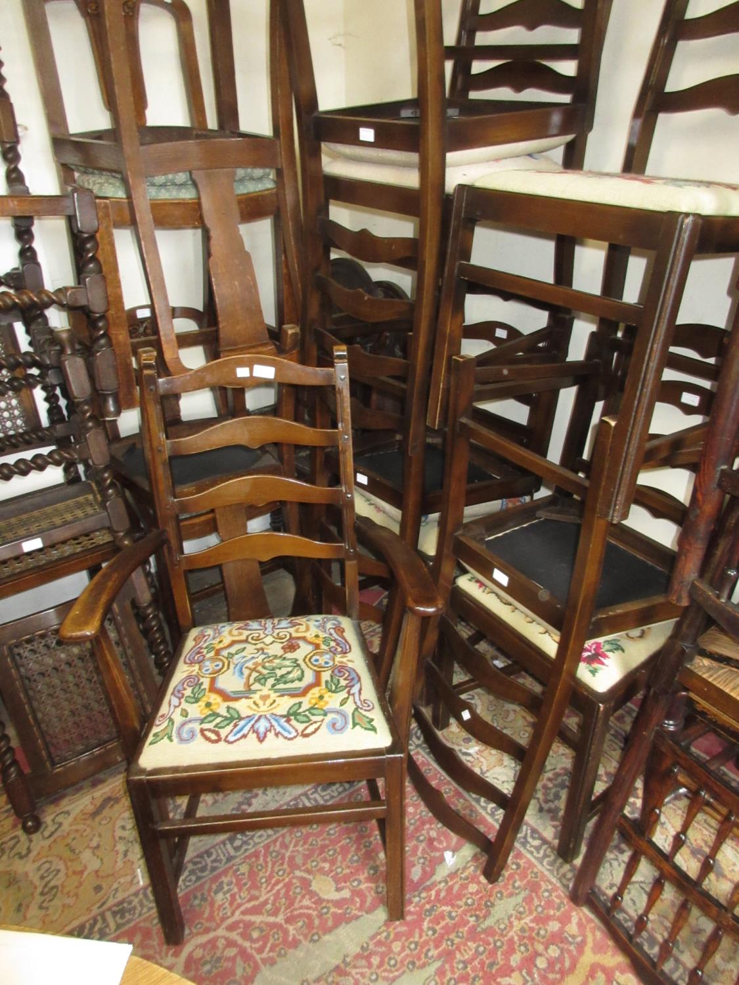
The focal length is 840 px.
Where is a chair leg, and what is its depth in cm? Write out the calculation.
Location: (157, 863)
Edges: (129, 776), (179, 943)
Size in the image = √((179 − 129)² + (943 − 776)²) = 174 px
Real size ≈ 38.0 cm
Distance = focal length × real size ÷ size in the image = 840 × 38.0 ÷ 174 = 183.4 cm
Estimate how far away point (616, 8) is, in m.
2.195
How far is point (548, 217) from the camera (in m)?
1.682
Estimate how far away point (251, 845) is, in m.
2.174
